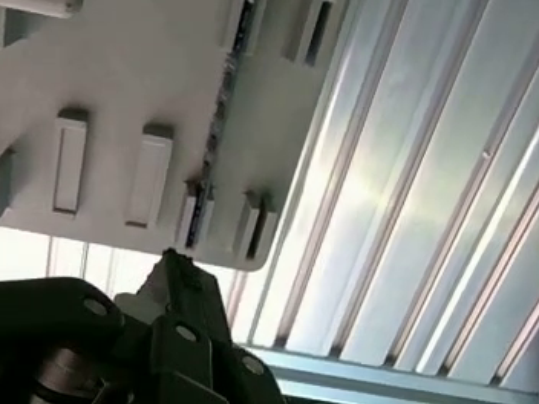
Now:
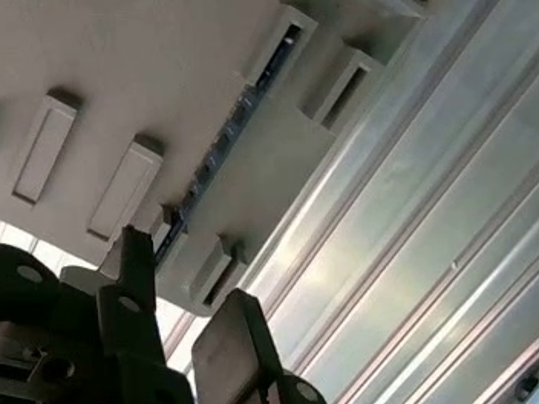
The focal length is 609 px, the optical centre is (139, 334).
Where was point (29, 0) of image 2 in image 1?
[21, 42]
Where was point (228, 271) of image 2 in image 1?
[261, 222]
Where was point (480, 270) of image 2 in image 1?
[512, 150]
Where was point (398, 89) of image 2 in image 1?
[373, 6]
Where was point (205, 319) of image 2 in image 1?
[257, 272]
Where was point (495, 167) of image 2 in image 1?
[495, 47]
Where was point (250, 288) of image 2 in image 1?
[289, 234]
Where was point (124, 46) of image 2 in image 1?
[111, 54]
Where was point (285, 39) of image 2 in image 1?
[247, 0]
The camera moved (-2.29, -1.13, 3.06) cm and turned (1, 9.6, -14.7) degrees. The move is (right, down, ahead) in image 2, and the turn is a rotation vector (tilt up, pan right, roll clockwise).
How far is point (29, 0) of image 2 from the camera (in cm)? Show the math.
Same point in image 1: (21, 42)
Lens distortion: small
With the camera's turn undone = (21, 42) rotated by (-1, -9.6, 14.7) degrees = (-6, 10)
Parallax in x = -6 - 29 = -35 px
Pixels from centre = -6 - 139 = -145 px
Depth = (focal length * move right - pixels from centre * move ahead) / parallax = (609 * (-2.29) - (-145) * 3.06) / (-35) = (-1394.61 - (-443.7)) / (-35) = -950.91 / (-35) = 27.2 cm
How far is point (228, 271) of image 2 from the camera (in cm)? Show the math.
Same point in image 1: (261, 222)
Lens distortion: small
With the camera's turn undone = (261, 222) rotated by (-1, -9.6, 14.7) degrees = (181, 256)
Parallax in x = 181 - 228 = -47 px
Pixels from centre = 181 - 139 = 42 px
Depth = (focal length * move right - pixels from centre * move ahead) / parallax = (609 * (-2.29) - 42 * 3.06) / (-47) = (-1394.61 - 128.52) / (-47) = -1523.13 / (-47) = 32.4 cm
